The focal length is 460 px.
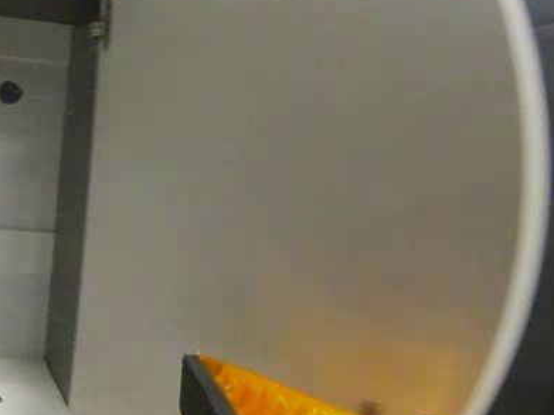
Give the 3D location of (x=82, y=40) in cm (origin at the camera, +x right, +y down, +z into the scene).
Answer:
(-24.6, -25.9, 54.3)

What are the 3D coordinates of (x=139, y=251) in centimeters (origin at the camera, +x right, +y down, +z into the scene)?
(-8.3, 3.2, 27.7)

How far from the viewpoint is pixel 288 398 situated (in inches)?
4.90

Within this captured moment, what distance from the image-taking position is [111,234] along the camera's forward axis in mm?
313

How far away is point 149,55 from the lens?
0.913ft

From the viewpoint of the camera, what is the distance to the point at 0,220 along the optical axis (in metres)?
0.552

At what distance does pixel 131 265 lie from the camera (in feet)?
0.932

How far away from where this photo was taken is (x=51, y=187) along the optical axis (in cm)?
59.6

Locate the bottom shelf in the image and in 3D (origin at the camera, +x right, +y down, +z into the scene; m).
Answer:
(23, 411), at (-0.253, 0.275, 0.420)

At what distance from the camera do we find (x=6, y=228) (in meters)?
0.558

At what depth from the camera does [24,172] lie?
570mm

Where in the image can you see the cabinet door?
(303, 207)
